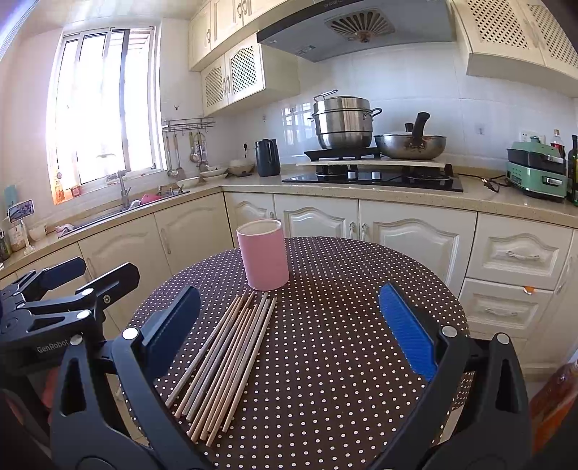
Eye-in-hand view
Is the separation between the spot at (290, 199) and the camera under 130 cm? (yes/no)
Yes
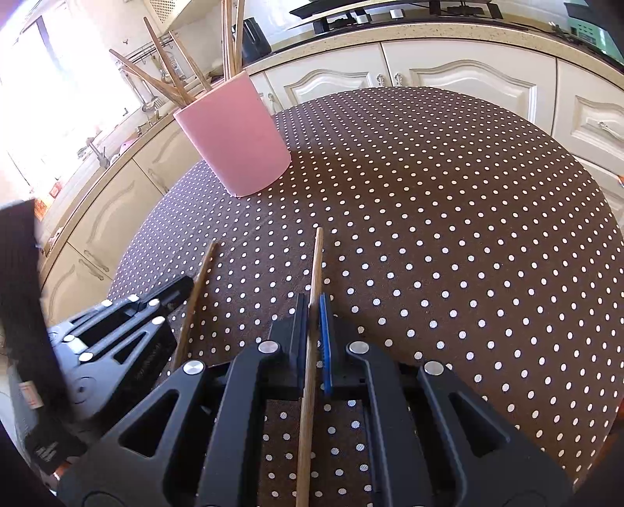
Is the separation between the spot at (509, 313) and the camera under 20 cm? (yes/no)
Yes
